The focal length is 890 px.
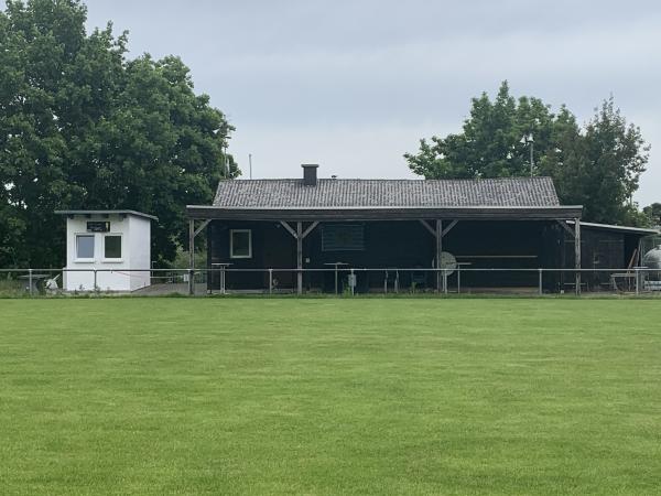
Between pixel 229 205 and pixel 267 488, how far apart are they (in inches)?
1023

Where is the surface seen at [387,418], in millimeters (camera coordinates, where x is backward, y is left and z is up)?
(-7496, -477, -1430)

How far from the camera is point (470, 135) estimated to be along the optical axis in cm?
5362

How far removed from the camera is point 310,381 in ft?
30.9

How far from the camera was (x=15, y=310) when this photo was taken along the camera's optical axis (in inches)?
826

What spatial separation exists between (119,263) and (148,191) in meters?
8.02

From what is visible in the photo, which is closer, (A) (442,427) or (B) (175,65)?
(A) (442,427)

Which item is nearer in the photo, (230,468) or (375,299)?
(230,468)

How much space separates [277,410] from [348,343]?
5437mm

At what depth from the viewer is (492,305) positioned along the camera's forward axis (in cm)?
2233

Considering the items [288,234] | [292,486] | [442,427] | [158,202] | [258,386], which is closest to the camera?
[292,486]

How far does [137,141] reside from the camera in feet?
120

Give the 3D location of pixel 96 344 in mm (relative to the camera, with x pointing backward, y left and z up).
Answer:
(-13125, 3445, -1418)

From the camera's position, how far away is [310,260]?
30.4m

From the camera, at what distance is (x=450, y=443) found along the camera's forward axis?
21.7ft

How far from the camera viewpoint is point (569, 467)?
598 centimetres

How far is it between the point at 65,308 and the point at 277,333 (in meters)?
8.87

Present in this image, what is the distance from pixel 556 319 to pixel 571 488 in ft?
42.1

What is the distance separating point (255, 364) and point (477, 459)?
501 cm

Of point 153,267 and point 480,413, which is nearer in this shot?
point 480,413

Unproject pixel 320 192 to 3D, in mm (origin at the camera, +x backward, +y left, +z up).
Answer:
(-32031, 376, 1998)

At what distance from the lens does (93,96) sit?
125 feet

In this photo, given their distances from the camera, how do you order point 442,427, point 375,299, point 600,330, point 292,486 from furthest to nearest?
point 375,299 > point 600,330 > point 442,427 > point 292,486
